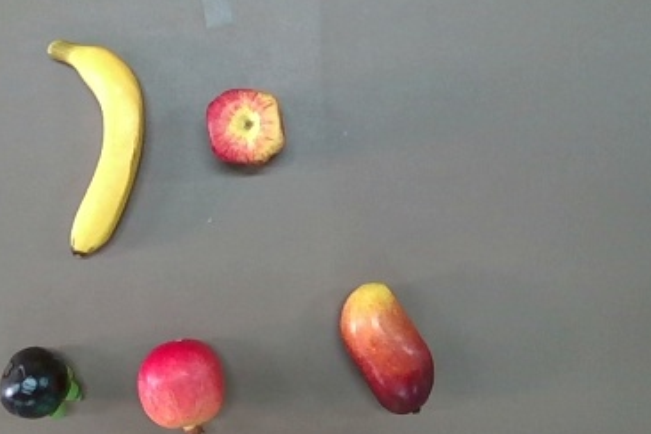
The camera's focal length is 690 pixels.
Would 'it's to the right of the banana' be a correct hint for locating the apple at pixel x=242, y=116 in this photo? Yes
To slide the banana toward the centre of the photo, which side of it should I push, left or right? Left
